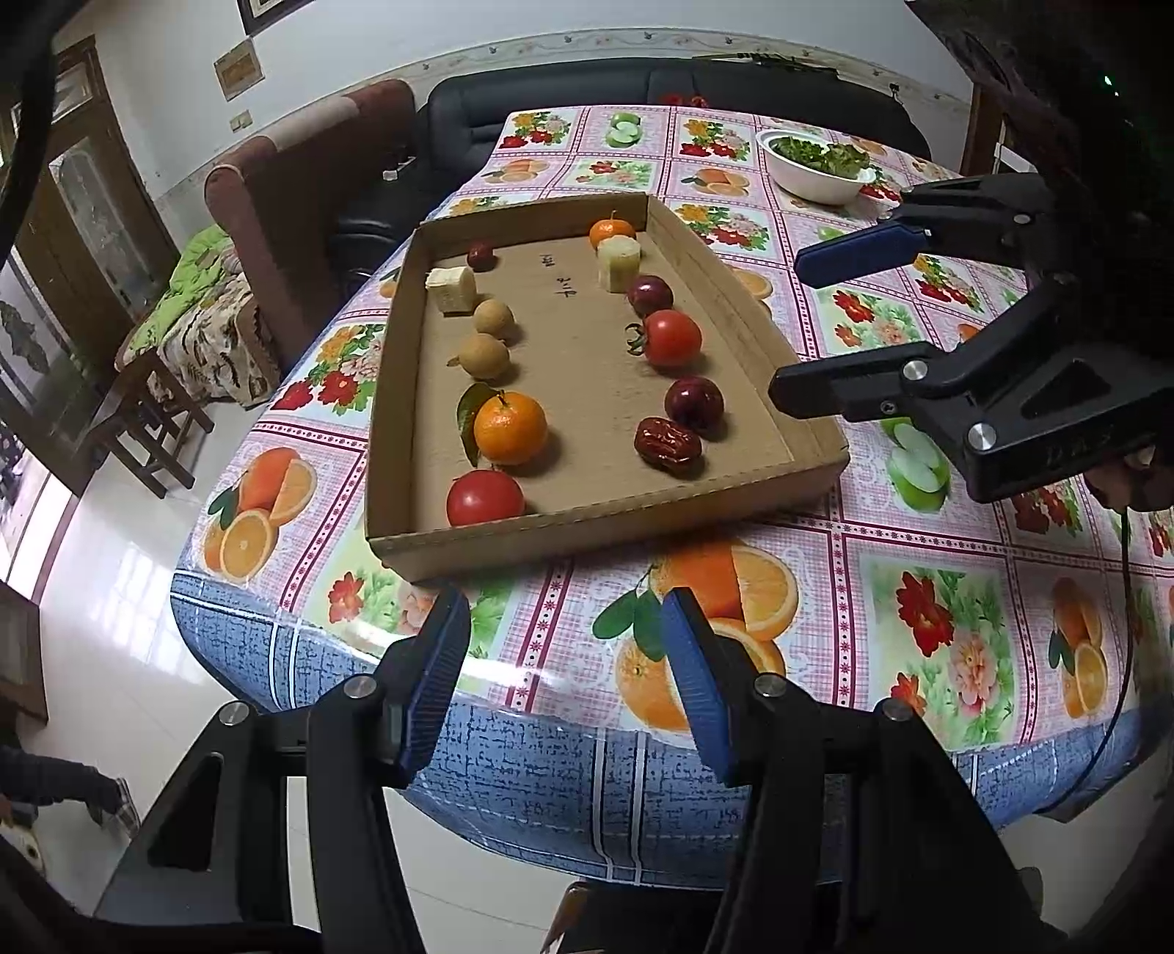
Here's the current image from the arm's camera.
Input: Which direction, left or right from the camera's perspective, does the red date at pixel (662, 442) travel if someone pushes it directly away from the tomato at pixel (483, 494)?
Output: right
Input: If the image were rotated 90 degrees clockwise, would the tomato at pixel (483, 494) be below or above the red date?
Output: above
